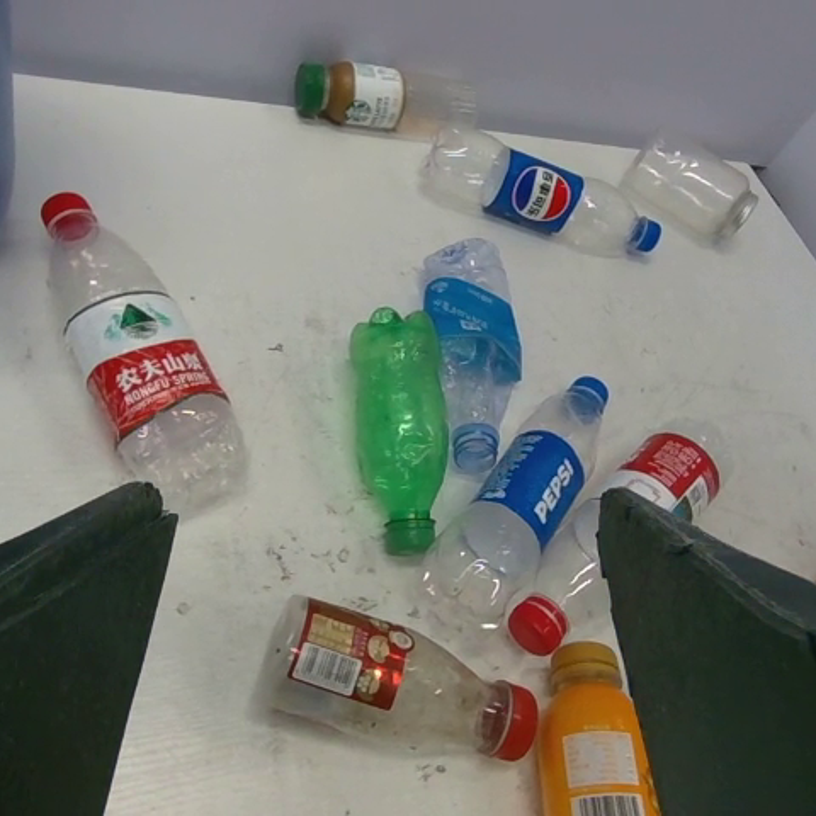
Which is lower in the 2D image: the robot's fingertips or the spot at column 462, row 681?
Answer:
the spot at column 462, row 681
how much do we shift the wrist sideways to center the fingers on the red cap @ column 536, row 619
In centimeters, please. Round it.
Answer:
8 centimeters right
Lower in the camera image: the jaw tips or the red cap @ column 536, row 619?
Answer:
the red cap @ column 536, row 619
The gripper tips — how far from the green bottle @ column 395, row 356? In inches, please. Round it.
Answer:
13 inches
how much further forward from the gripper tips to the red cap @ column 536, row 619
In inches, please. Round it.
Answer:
4 inches
